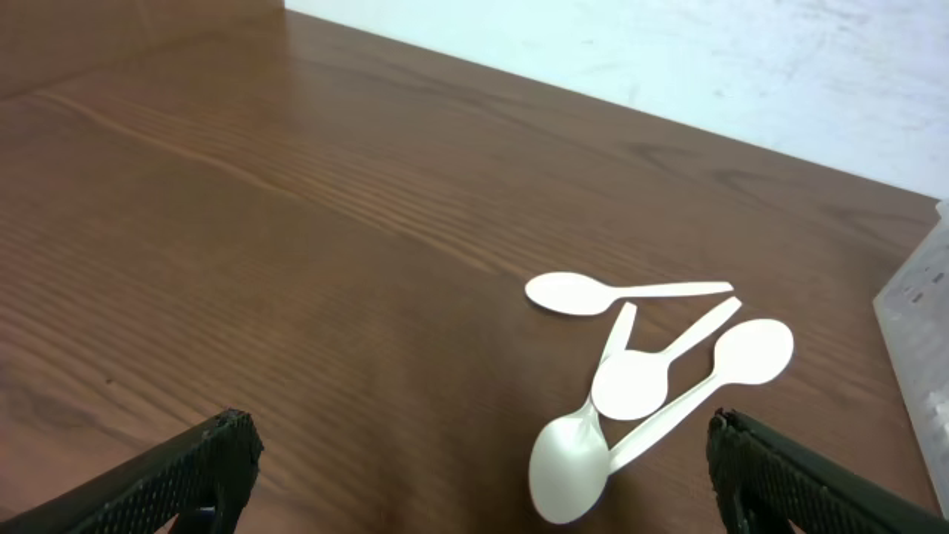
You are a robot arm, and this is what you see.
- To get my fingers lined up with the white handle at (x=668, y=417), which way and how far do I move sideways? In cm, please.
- 10.6 centimetres right
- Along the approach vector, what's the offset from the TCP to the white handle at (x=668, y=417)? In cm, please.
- Approx. 13.1 centimetres
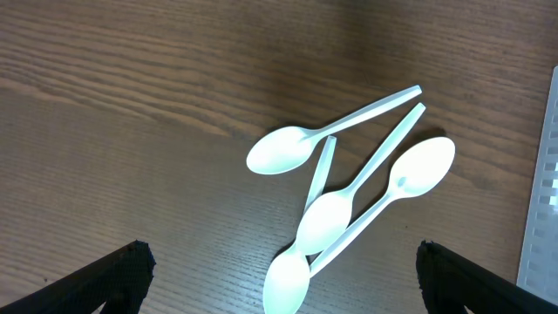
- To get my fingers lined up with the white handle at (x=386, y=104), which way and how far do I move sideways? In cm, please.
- 9.6 centimetres right
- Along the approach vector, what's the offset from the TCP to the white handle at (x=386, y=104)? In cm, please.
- Approx. 17.8 centimetres
